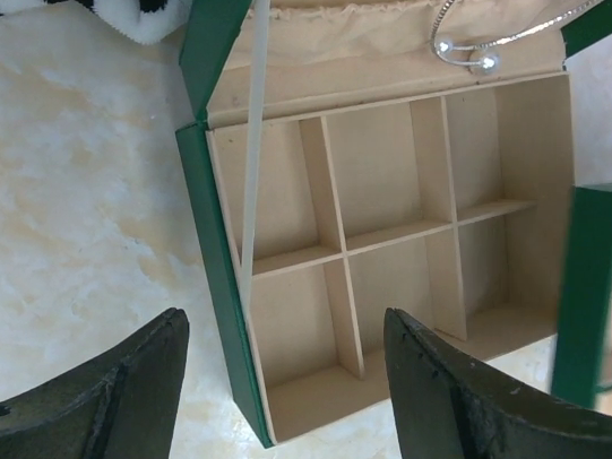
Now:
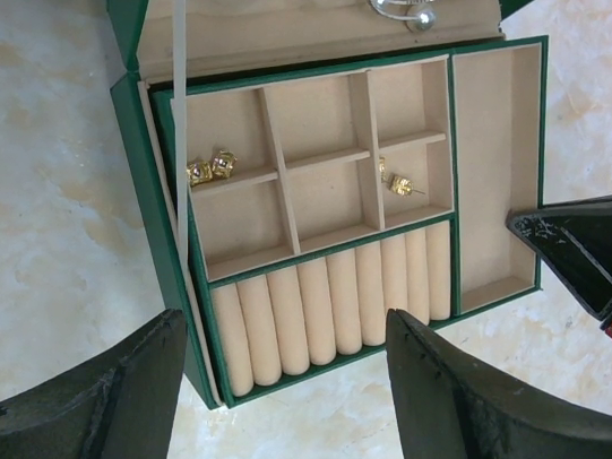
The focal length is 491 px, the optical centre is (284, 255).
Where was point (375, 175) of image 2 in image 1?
moved
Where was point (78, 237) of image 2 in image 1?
[133, 273]
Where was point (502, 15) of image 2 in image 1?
[567, 53]
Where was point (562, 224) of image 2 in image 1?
moved
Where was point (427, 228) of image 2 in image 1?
moved
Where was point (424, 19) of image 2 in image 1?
[488, 64]
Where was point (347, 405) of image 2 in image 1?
[389, 447]
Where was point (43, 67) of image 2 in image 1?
[108, 110]
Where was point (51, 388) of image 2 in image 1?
on the gripper
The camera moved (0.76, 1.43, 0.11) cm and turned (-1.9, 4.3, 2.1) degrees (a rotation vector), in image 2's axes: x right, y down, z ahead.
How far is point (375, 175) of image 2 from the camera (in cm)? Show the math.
In image 1: it moved, so can't triangulate
Depth by eye ≈ 24.9 cm
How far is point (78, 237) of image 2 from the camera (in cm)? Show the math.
In image 1: (133, 273)
Lens distortion: small
With the camera's turn undone = (133, 273) rotated by (1.9, -4.3, -2.1) degrees = (92, 263)
Shift in y = 263 - 237 = 26 px
Pixels from centre = 263 - 255 = 8 px
Depth = (focal length · move down - pixels from centre · move ahead) / shift = (491 · 1.43 - 8 · 0.11) / 26 = (702.13 - 0.88) / 26 = 701.25 / 26 = 27.0 cm
